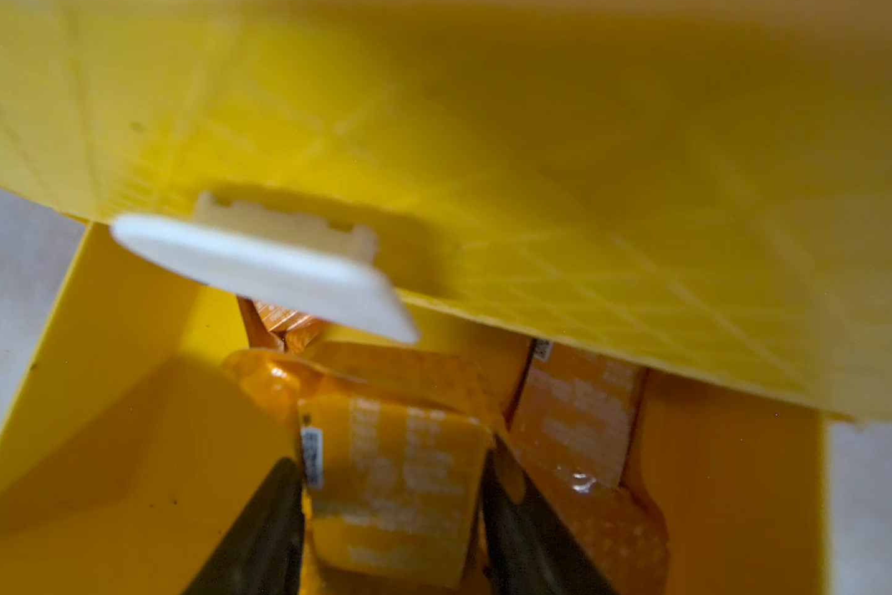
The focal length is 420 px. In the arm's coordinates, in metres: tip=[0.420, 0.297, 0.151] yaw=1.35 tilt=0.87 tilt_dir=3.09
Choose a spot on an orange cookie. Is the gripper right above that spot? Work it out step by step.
Orange cookie: at (392, 488)
Spot straight below the gripper: (395, 479)
Offset right in the picture ≈ 0.003 m
Offset up in the picture ≈ 0.001 m
Picture right, in the arm's axes = (cos(yaw), sin(yaw)) = (cos(1.35), sin(1.35)) = (0.219, 0.976)
Picture up, in the arm's axes = (-sin(yaw), cos(yaw)) = (-0.976, 0.219)
Move = offset right × picture right + offset up × picture up = 0.003 × (0.219, 0.976) + 0.001 × (-0.976, 0.219) = (0.000, 0.003) m
New position = tip + move = (0.420, 0.297) + (0.000, 0.003) = (0.420, 0.300) m
Distance to move = √(0.000² + 0.003²) = 0.003 m
Lined up (within 0.02 m)? 0.003 < 0.02, so yes
